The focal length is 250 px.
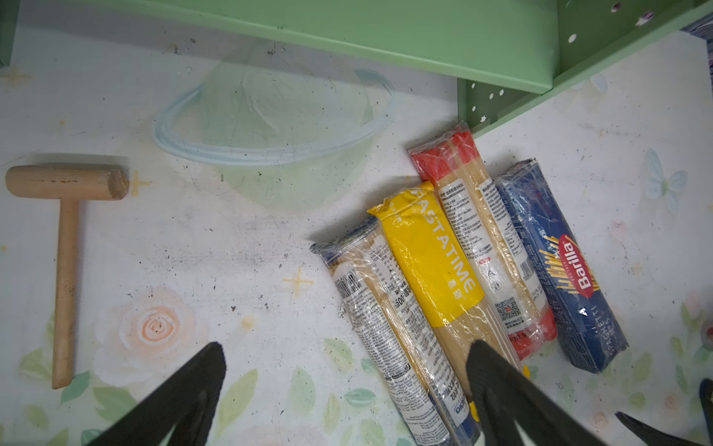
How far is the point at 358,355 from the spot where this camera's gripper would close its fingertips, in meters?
0.216

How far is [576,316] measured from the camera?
0.322 metres

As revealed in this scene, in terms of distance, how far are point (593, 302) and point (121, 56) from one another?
23.77 inches

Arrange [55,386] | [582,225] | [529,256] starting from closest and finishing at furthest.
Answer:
[55,386], [529,256], [582,225]

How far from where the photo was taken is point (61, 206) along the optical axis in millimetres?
220

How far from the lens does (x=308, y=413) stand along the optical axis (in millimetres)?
269

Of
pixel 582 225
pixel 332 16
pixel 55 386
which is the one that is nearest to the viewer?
pixel 332 16

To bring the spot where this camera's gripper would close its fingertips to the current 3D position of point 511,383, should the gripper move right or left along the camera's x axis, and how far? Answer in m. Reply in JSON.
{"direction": "right", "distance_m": 0.048}

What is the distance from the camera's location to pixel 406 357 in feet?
0.859

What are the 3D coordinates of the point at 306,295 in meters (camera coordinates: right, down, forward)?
(-0.046, 0.084, 0.278)

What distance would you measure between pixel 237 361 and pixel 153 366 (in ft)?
0.248

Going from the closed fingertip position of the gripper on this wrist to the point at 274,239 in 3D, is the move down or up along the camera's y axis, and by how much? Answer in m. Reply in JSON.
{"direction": "up", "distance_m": 0.025}

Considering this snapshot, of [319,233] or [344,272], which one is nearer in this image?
[344,272]

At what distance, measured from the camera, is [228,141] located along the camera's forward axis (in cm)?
27.2

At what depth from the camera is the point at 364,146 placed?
309mm

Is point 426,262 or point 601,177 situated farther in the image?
point 601,177

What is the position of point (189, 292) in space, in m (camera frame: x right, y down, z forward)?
(-0.158, 0.073, 0.252)

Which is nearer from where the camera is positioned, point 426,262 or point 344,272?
point 344,272

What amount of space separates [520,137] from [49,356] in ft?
1.915

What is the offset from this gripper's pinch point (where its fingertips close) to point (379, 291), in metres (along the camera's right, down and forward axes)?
(0.034, 0.025, 0.168)

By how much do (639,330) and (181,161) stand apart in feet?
2.232

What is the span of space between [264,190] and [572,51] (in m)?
0.308

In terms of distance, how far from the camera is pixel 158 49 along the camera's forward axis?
263 millimetres

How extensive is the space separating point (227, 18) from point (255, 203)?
0.157 meters

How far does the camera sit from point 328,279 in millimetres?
284

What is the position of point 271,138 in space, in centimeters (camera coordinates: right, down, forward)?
(-8.6, -8.0, 28.3)

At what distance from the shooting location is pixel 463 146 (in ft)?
0.998
